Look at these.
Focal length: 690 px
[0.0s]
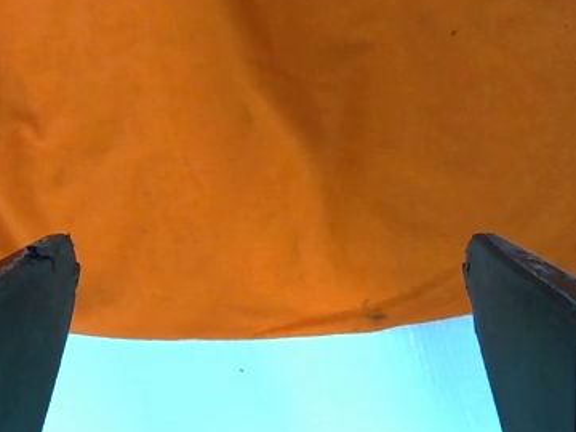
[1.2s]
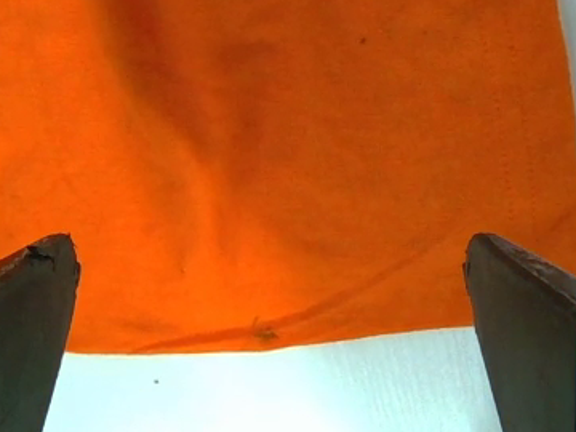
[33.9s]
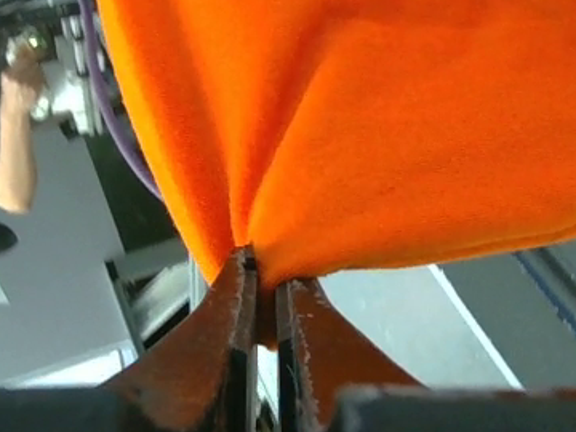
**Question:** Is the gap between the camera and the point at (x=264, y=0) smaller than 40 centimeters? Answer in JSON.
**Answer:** {"result": true}

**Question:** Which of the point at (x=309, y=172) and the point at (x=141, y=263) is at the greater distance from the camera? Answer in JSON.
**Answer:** {"result": "point at (x=141, y=263)"}

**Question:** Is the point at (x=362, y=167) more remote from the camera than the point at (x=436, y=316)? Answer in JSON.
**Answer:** {"result": false}

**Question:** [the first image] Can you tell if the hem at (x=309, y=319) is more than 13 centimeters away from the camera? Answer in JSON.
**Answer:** {"result": true}

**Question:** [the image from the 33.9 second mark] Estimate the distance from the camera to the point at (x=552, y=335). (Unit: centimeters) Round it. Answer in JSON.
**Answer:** {"result_cm": 32}

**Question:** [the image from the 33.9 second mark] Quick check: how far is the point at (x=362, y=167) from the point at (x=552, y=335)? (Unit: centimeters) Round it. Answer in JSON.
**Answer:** {"result_cm": 21}

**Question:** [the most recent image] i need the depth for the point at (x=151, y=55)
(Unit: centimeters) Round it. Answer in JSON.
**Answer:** {"result_cm": 16}

